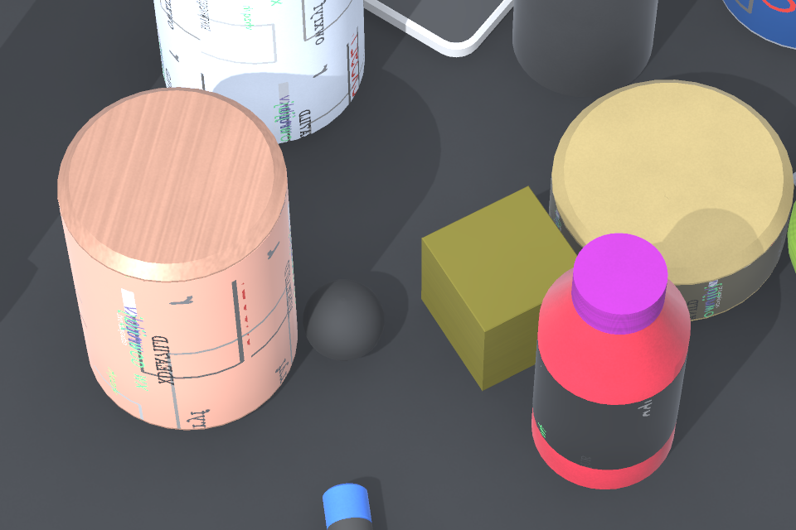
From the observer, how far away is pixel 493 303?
1.018m

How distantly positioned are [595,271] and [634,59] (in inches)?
6.65

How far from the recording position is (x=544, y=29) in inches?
42.63

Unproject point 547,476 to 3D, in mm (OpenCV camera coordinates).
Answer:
(51, 73, 1033)

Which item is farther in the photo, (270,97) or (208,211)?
(270,97)

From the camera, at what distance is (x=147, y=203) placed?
960 mm

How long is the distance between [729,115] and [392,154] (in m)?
0.125

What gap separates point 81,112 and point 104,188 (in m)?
0.152

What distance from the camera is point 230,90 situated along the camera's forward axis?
1.067 m

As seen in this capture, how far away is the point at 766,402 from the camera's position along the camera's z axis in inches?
41.21

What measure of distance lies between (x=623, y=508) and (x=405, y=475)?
7.5 centimetres

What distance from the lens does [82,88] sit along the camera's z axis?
111.5cm

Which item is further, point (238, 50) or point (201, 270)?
point (238, 50)

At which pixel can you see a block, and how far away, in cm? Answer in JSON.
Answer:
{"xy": [494, 282], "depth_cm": 102.2}

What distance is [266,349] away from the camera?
1.015 m

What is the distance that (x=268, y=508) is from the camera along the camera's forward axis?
102.7 cm

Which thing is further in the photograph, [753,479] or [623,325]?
[753,479]

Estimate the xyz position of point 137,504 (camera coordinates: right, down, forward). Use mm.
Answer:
(-89, 82, 1028)
